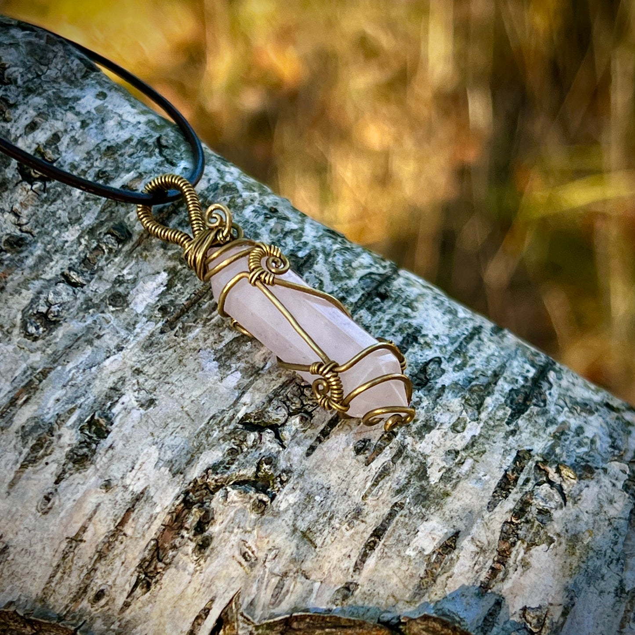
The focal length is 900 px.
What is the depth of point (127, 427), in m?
0.12
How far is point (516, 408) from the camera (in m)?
0.12
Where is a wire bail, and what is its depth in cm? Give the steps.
Position in the image: (199, 222)
Endpoints: (148, 184), (219, 245)
Size in the image = √((219 - 148)² + (245 - 184)²) = 94 px
Real size ≈ 1.3 cm
Distance = focal length × real size / size in the image = 900 × 1.3 / 94 = 12.4 cm
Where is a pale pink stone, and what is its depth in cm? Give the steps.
Position in the image: (318, 327)
Endpoints: (211, 251), (406, 399)
Size in the image = √((406 - 211)² + (399 - 251)²) = 245 px
Real size ≈ 3.4 cm
Distance = focal length × real size / size in the image = 900 × 3.4 / 245 = 12.5 cm
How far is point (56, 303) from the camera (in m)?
0.12
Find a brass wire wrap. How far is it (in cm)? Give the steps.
Position in the image: (266, 279)
Endpoints: (150, 181), (403, 423)
Size in the image = √((403 - 150)² + (423 - 181)²) = 350 px
Real size ≈ 4.8 cm
Distance = focal length × real size / size in the image = 900 × 4.8 / 350 = 12.3 cm
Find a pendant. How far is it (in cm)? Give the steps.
Position in the image: (289, 315)
Endpoints: (146, 187), (409, 422)
Size in the image = √((409 - 146)² + (422 - 187)²) = 353 px
Real size ≈ 4.8 cm
Distance = focal length × real size / size in the image = 900 × 4.8 / 353 = 12.2 cm
